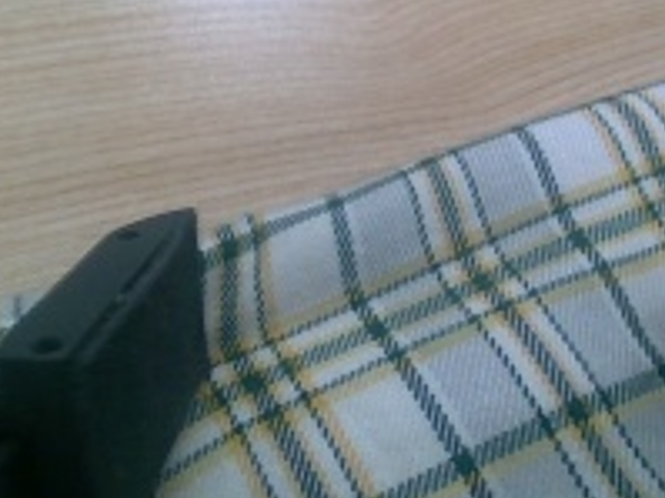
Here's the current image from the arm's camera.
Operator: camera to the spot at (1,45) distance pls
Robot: approx. 13.7 centimetres
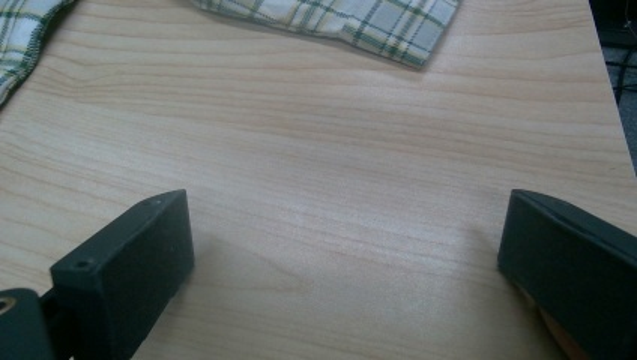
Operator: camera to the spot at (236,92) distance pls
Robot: approx. 12.8 centimetres
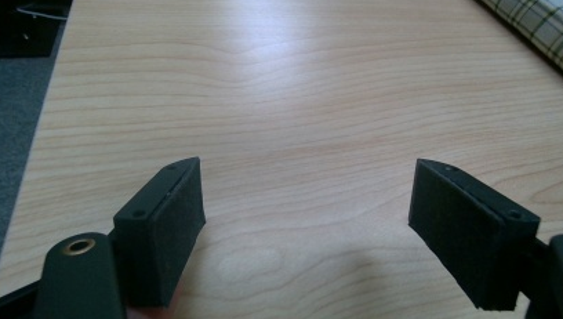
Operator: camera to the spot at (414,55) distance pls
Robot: approx. 19.7 centimetres
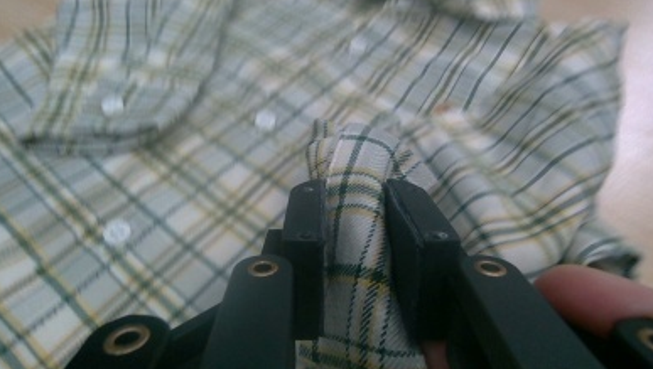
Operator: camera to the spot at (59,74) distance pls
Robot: approx. 20.4 centimetres
